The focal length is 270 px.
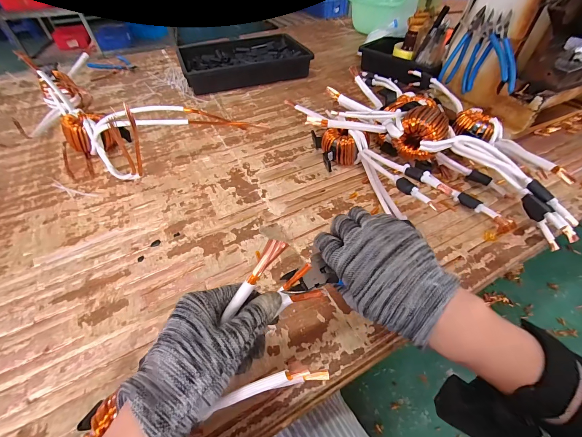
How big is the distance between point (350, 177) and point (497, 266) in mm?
258

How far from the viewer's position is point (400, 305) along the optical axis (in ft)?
0.681

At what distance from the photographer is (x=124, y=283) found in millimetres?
354

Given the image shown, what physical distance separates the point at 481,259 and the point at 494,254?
24 mm

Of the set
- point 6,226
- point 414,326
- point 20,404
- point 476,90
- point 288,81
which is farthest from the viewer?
point 288,81

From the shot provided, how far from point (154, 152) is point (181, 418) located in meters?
0.525

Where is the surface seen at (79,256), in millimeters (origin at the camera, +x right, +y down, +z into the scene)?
(-304, 54, 385)

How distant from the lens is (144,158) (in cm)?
53.5

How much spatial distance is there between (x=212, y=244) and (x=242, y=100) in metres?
0.477

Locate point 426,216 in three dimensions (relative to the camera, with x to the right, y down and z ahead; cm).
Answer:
(21.8, -0.4, 43.3)

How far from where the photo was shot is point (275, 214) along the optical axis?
0.437 metres

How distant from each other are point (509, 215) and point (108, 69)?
1133mm

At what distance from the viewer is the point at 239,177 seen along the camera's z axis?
1.642ft

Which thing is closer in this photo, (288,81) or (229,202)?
(229,202)

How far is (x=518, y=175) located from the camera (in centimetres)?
37.6

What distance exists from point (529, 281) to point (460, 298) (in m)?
1.282

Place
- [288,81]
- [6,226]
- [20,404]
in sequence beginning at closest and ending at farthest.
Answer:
[20,404] < [6,226] < [288,81]

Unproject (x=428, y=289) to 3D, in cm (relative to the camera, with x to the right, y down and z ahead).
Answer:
(10.6, 5.5, 20.7)

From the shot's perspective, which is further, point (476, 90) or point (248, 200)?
point (476, 90)

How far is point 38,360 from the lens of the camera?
29.4 centimetres

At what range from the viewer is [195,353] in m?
0.166

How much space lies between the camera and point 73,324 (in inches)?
12.58

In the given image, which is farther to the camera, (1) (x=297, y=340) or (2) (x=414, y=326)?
(1) (x=297, y=340)
